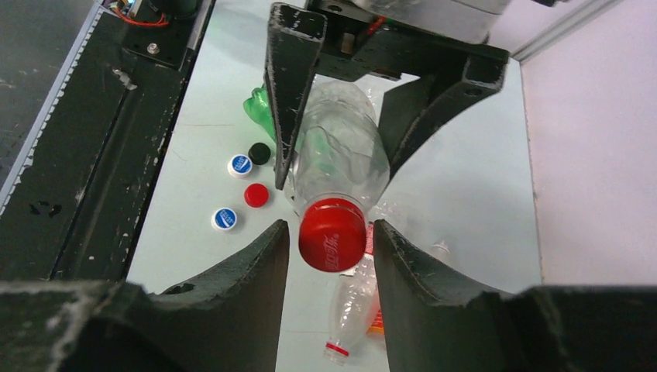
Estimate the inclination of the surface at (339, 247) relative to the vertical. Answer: ~40°.
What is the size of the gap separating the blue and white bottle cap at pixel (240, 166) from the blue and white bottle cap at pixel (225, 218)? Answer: ~47 millimetres.
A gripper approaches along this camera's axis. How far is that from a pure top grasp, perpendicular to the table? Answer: ~30°.
